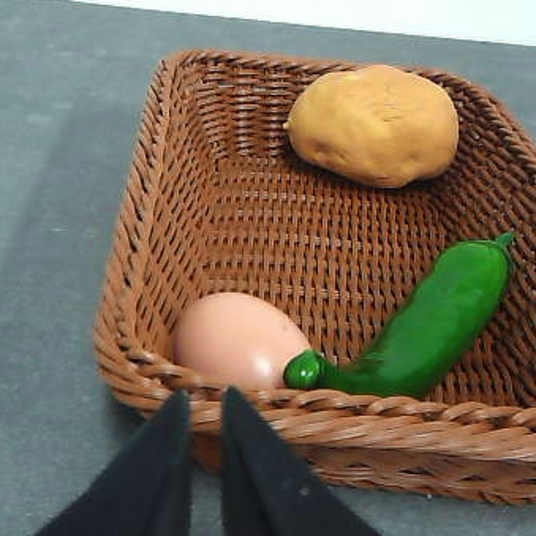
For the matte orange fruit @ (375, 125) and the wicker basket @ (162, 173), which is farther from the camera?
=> The matte orange fruit
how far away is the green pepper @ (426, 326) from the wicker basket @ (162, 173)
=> Approximately 12.5 centimeters
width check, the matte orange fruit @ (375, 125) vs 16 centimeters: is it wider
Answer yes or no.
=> No
